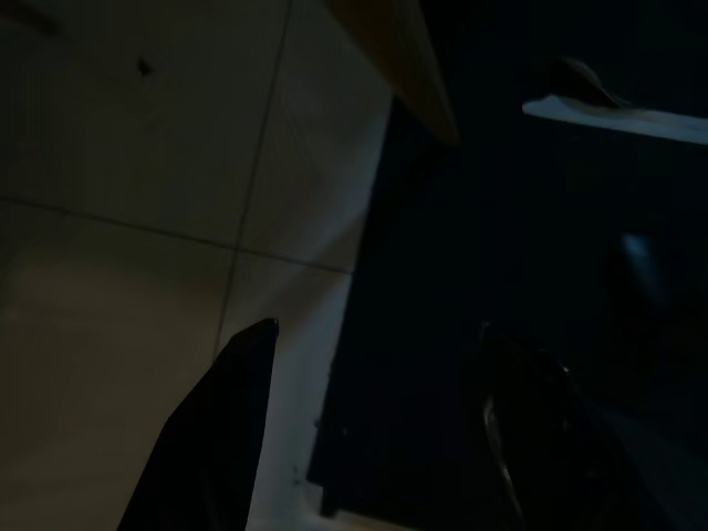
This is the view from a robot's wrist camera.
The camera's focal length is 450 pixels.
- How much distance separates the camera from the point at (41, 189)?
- 84.3 centimetres
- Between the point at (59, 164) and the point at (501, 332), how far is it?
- 97.2 centimetres
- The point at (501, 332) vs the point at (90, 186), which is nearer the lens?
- The point at (501, 332)
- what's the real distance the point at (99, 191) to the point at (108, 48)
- 27.3 centimetres
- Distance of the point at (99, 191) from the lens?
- 83.8 centimetres
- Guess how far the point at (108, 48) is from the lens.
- 84.5 centimetres
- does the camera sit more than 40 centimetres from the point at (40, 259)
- Yes
